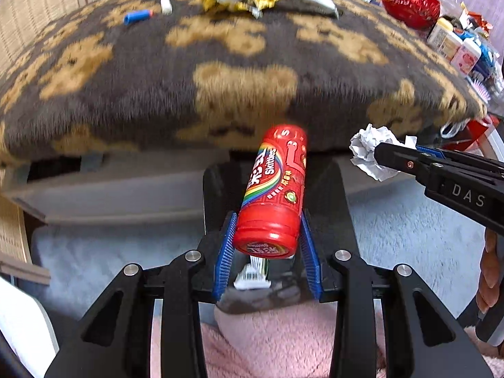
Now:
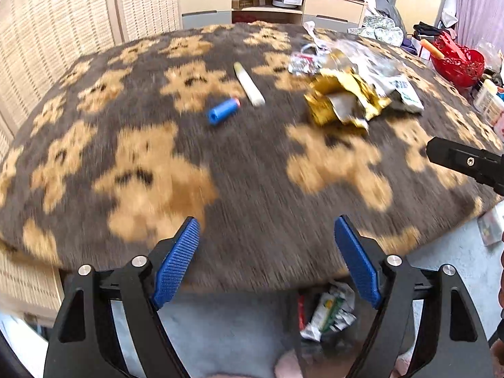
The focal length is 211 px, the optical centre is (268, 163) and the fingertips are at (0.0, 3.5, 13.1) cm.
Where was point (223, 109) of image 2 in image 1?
[135, 14]
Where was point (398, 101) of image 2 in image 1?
[299, 0]
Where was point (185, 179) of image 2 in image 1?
[95, 56]
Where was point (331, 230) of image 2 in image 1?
[185, 66]
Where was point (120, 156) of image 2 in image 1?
[61, 59]
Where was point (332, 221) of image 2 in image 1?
[189, 61]
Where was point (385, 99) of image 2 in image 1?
out of view
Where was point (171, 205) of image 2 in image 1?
[80, 70]
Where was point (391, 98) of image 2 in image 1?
out of view
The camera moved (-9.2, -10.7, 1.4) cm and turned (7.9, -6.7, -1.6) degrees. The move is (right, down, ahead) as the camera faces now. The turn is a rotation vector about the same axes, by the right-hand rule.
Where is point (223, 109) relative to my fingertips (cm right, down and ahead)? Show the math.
Same point in image 1: (135, 14)
Lens distortion: too large to triangulate
Depth by eye ≈ 19.7 cm
Right of the camera ≈ -4.4 cm
Down from the camera ≈ -5.3 cm
From the fingertips = (right, down, depth) - fingertips = (-4.4, -5.3, 19.7) - (0.0, 3.5, 13.1) = (-4.4, -8.8, 6.6) cm
Is that point where the fingertips would close? no
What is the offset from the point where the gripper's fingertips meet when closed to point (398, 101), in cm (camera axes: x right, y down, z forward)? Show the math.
Same point in image 1: (299, 0)
Lens distortion: too large to triangulate
Depth by eye ≈ 21.7 cm
Right of the camera ≈ 16.0 cm
Down from the camera ≈ -7.6 cm
From the fingertips = (right, down, depth) - fingertips = (16.0, -7.6, 21.7) - (0.0, 3.5, 13.1) = (16.0, -11.1, 8.6) cm
Is that point where the fingertips would close? no
